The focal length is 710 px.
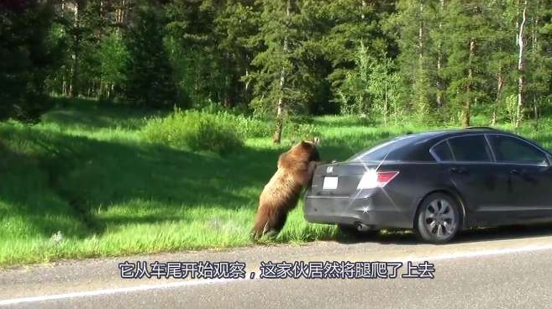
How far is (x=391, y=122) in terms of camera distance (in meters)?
46.2

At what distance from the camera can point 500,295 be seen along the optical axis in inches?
265

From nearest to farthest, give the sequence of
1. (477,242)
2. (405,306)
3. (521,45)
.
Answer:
(405,306) < (477,242) < (521,45)

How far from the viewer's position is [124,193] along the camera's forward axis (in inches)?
692

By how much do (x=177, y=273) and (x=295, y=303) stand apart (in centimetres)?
187

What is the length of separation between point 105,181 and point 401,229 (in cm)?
1072

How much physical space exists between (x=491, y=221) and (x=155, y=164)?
12.9 meters

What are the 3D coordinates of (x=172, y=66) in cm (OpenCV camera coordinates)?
(-724, -615, 4963)

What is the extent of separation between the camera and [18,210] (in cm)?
1408

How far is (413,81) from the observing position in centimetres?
5640

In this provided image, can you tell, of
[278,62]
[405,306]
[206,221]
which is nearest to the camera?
[405,306]

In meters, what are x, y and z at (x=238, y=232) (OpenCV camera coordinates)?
(-0.55, 1.14, 10.35)

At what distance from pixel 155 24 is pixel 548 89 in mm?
30399

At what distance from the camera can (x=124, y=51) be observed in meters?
50.1

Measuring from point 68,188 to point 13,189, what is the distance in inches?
73.4

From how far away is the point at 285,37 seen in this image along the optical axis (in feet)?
110

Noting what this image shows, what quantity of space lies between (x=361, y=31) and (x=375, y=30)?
227 cm

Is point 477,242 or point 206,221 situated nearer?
point 477,242

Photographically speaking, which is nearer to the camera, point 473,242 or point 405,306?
point 405,306

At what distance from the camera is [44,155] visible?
1944cm

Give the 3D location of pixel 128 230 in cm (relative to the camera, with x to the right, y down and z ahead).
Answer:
(-241, 124, 1154)

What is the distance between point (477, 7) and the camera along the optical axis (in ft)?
145

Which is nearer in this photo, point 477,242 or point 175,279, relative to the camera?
point 175,279
